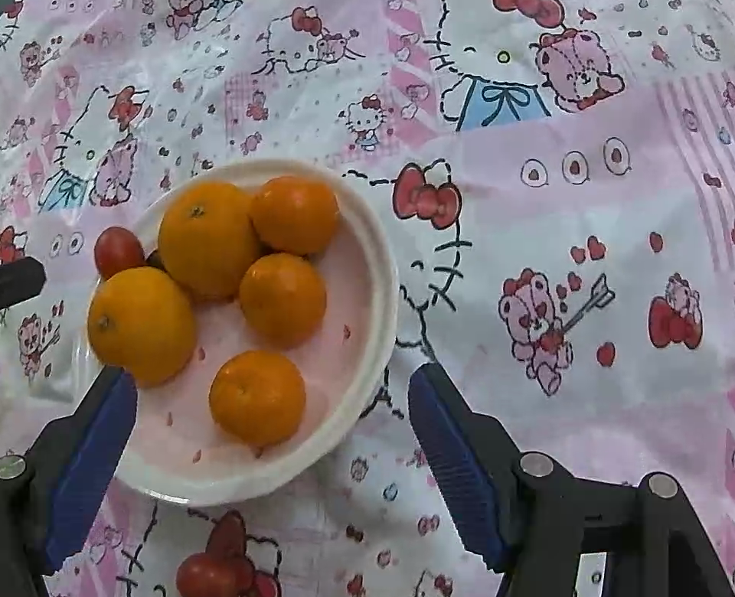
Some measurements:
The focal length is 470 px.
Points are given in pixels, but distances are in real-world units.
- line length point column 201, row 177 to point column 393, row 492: 215 mm.
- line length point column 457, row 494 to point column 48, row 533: 75 mm.
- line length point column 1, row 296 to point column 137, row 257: 104 mm.
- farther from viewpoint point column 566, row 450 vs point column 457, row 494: Point column 566, row 450.
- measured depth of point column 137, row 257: 256 mm.
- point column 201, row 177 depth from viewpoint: 276 mm.
